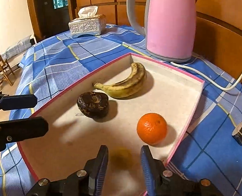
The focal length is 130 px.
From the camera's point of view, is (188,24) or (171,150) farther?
(188,24)

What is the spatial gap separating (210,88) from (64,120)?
305mm

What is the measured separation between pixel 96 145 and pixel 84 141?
19 mm

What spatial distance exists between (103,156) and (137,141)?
7.8cm

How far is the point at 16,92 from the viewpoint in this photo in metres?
0.31

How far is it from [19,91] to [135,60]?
34.2cm

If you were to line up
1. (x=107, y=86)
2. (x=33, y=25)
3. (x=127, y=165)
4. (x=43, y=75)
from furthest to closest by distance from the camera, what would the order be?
1. (x=33, y=25)
2. (x=43, y=75)
3. (x=107, y=86)
4. (x=127, y=165)

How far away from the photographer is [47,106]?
0.19m

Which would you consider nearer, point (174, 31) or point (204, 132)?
point (204, 132)

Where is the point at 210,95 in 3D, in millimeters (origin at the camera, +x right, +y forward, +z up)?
(188, 225, 11)

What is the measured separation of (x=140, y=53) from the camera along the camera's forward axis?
0.36 meters

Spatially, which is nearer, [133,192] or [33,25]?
[133,192]

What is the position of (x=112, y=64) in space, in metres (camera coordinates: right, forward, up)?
(-0.019, 0.277, 0.074)

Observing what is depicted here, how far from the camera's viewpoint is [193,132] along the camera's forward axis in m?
0.17

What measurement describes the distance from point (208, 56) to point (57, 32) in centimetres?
326.7

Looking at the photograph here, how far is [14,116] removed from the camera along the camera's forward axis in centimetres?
21.5

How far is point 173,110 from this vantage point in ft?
0.66

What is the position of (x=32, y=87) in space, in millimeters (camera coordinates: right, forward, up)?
(-216, 264, 33)

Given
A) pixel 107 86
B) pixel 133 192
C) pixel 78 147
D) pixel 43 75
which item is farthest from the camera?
pixel 43 75

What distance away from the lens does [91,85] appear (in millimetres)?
250

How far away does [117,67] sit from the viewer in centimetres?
28.8

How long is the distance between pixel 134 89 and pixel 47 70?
0.25m

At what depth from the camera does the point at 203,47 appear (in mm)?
376
